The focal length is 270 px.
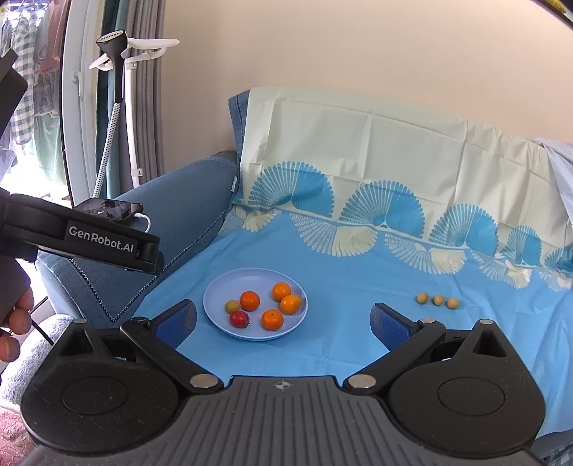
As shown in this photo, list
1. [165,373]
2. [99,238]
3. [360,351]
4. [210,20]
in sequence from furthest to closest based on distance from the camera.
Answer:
[210,20] > [360,351] > [99,238] > [165,373]

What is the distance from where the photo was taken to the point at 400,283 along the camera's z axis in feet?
1.930

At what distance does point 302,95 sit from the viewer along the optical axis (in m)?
0.735

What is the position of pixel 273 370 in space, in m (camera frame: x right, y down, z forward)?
(-0.016, 0.198, 0.377)

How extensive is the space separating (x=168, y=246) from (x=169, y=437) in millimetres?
534

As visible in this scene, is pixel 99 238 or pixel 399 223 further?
pixel 399 223

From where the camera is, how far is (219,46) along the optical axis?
82.4cm

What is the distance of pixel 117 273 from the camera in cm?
37.8

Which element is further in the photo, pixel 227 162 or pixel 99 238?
pixel 227 162

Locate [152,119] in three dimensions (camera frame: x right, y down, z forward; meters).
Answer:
(-0.559, -0.515, 0.964)

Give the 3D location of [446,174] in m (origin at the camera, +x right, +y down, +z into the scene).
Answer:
(0.501, -0.202, 0.699)

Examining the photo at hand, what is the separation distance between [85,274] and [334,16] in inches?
40.19

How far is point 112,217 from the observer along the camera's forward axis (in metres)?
0.410

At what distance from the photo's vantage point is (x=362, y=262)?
2.156 ft

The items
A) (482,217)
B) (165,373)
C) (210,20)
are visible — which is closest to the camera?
(165,373)

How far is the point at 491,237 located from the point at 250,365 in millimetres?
803

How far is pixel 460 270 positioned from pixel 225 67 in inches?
41.84

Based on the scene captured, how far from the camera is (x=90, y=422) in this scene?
0.112 feet

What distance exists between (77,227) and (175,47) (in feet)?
3.790

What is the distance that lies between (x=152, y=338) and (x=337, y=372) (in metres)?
0.374

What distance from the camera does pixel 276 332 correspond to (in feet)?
1.442

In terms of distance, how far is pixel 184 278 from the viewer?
0.533m
